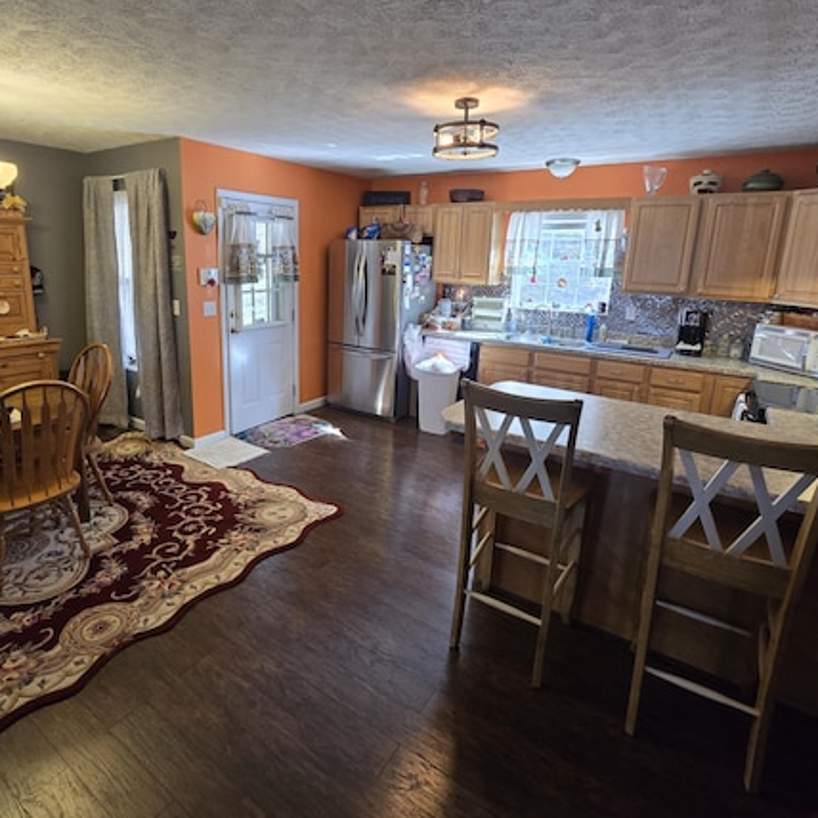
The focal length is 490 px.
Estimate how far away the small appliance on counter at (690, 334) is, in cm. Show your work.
Endpoints: (696, 307), (688, 355)
Physical span ≈ 39.5 cm
Span in the image = √((696 − 688)² + (355 − 307)²) = 49 px
Distance from the camera = focal length × physical span ÷ span in the image = 490 × 39.5 ÷ 49 = 395.0 cm
